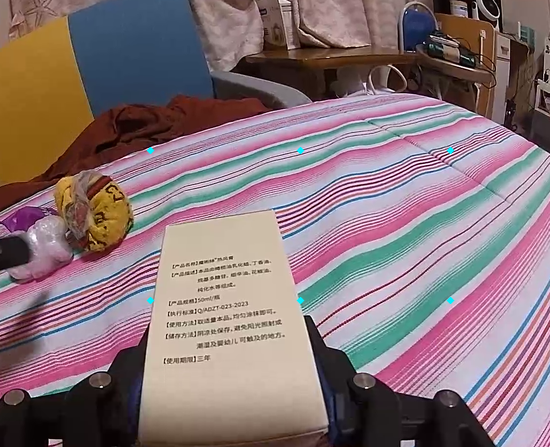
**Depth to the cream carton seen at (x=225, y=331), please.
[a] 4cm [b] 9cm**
[b] 9cm

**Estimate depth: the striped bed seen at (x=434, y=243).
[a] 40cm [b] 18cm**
[b] 18cm

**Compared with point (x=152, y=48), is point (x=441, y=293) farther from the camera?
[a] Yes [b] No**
[b] No

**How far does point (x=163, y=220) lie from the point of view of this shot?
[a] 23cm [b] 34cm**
[a] 23cm

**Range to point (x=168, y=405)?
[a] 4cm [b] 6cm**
[b] 6cm

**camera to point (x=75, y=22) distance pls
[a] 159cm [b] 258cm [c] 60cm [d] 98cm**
[c] 60cm

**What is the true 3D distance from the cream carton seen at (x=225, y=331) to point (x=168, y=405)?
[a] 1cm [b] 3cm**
[b] 3cm

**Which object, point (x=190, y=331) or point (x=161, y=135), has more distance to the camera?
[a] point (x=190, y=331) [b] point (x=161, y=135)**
[b] point (x=161, y=135)

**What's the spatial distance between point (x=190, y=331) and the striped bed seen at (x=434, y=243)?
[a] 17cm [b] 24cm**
[a] 17cm

